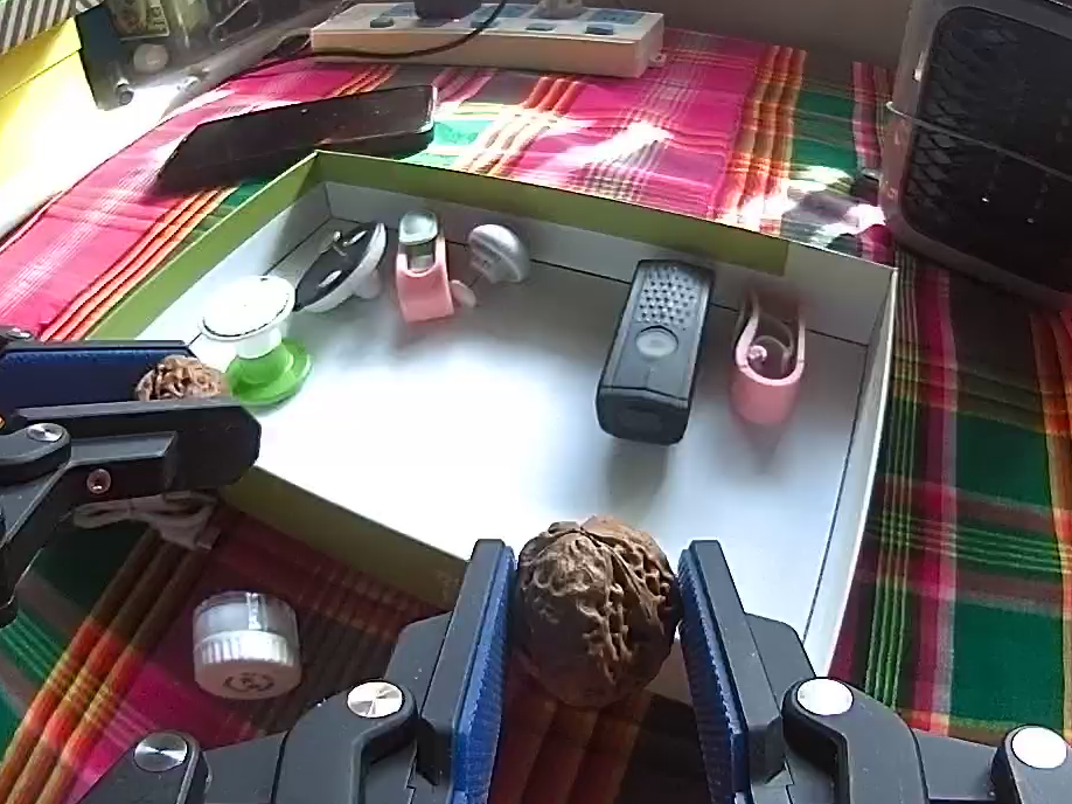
Which is closer to the camera if you compare the pink holder at (772, 342) and the white cap at (246, 655)?
the white cap

For my lab report, what is the width of the pink holder at (772, 342)? Measure in centimetres.
approximately 2.3 centimeters

Find the distance between the black phone at (390, 122) and the camera. Measure in centimetres.
approximately 36.2 centimeters

